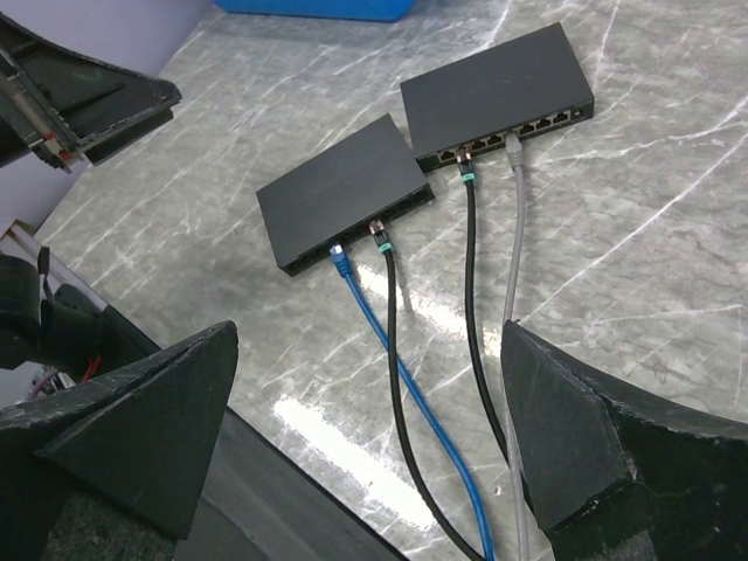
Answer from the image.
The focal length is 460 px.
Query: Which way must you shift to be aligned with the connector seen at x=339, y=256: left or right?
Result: left
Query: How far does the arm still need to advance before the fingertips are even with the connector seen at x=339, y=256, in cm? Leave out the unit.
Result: 20.2
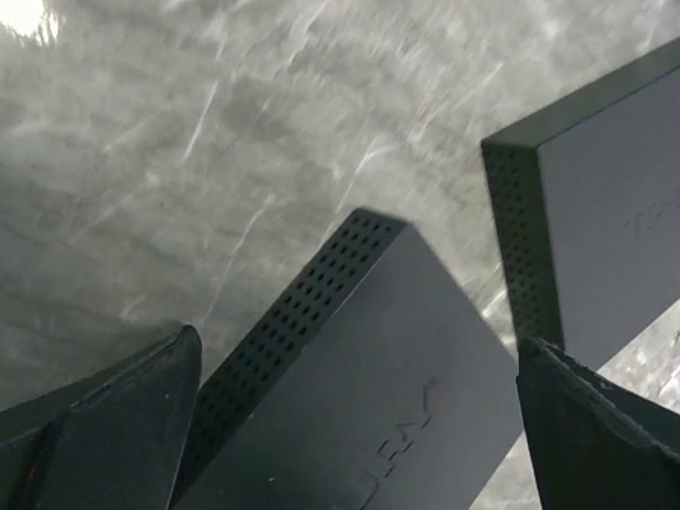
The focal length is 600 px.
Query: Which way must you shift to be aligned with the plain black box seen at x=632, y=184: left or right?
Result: right
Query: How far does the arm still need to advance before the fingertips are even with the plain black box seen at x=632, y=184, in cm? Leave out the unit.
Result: 8.1
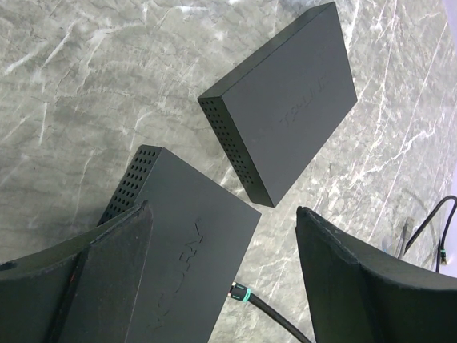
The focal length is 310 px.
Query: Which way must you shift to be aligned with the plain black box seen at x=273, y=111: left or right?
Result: right
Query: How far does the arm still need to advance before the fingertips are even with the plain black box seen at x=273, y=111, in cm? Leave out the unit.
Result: 10.1
